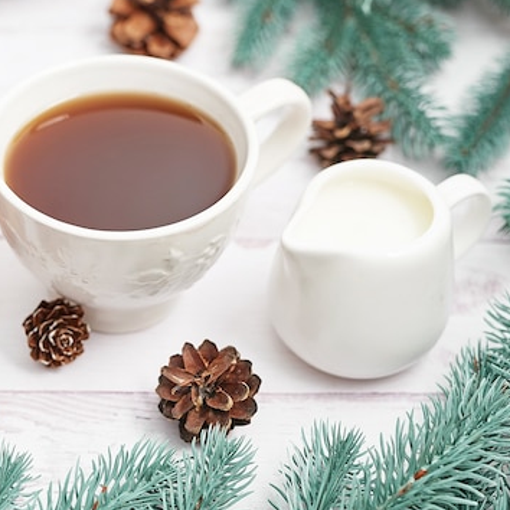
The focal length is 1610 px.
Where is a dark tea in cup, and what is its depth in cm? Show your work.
Location: (120, 162)
Edge pixels: (5, 162), (235, 159)
Span in pixels = √((235 − 5)² + (162 − 159)²) = 230 px
Actual span ≈ 8.5 cm
Depth = focal length × actual span / span in pixels = 1610 × 8.5 / 230 = 59.5 cm
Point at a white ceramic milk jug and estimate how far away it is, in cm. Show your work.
Location: (372, 265)
Edge pixels: (303, 358), (453, 176)
Span in pixels = √((453 − 303)² + (358 − 176)²) = 236 px
Actual span ≈ 8.4 cm
Depth = focal length × actual span / span in pixels = 1610 × 8.4 / 236 = 57.3 cm
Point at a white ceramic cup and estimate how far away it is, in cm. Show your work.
Location: (140, 254)
Edge pixels: (28, 265), (293, 84)
Span in pixels = √((293 − 28)² + (265 − 84)²) = 321 px
Actual span ≈ 11.4 cm
Depth = focal length × actual span / span in pixels = 1610 × 11.4 / 321 = 57.2 cm
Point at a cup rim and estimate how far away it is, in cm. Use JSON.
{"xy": [118, 235], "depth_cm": 53.8}
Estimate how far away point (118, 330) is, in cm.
60.4
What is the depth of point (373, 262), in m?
0.55
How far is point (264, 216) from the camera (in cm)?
64.7
